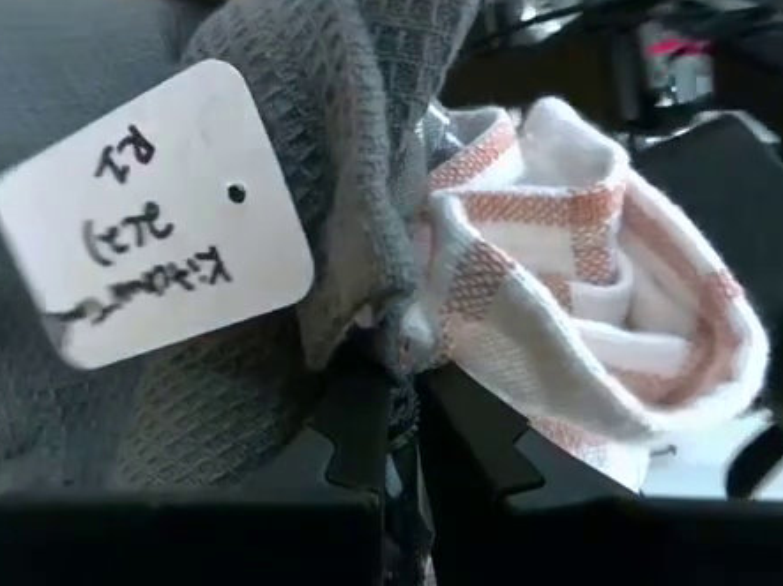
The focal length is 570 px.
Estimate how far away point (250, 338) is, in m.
0.104
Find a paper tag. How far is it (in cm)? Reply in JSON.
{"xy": [145, 214], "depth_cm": 9.2}
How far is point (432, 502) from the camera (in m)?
0.082
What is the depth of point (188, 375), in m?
0.104
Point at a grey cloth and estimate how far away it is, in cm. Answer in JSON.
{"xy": [354, 53], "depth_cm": 8.9}
